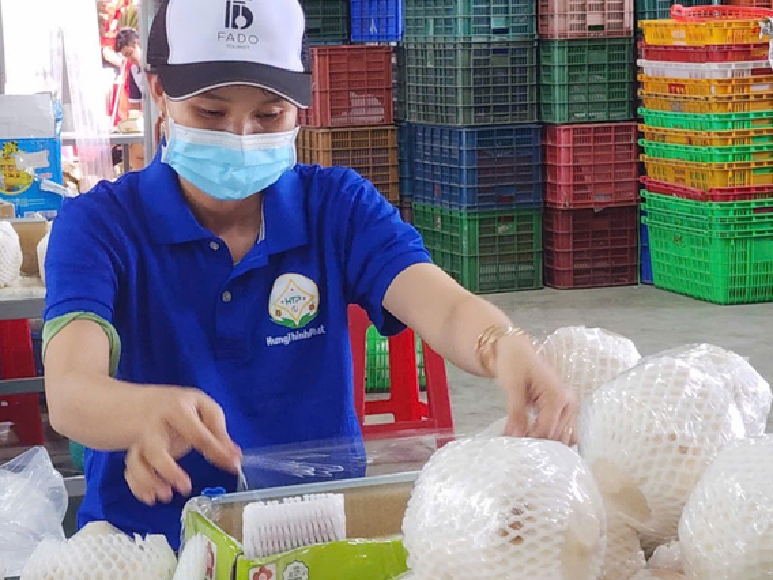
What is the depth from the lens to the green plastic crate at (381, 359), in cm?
558.2
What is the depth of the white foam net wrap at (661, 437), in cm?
113.8
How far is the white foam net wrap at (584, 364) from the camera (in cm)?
138.6
